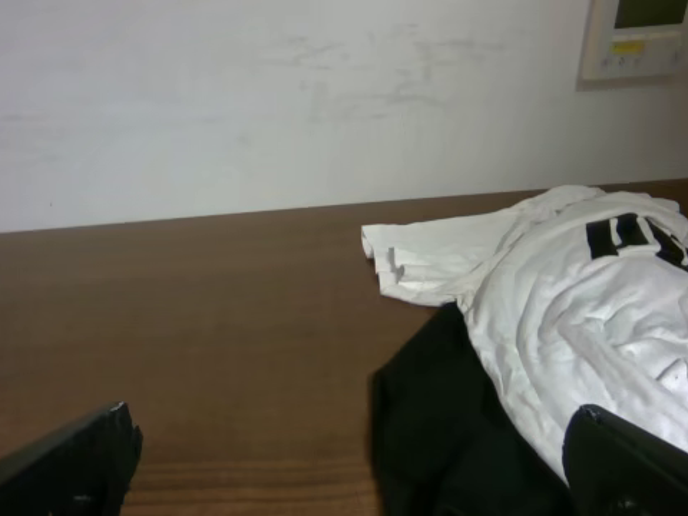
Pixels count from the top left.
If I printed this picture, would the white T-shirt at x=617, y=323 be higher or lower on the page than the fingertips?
Higher.
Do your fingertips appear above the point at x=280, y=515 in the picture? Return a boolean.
True.
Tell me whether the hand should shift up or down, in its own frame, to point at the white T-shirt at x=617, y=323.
Down.
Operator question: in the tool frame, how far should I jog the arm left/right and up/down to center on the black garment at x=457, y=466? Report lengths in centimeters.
Right by 5.8 cm and down by 13.7 cm.
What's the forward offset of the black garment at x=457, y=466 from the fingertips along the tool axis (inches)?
Approx. 4.3 in.
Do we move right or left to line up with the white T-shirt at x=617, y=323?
Right.
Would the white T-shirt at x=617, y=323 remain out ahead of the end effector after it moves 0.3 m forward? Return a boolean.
False
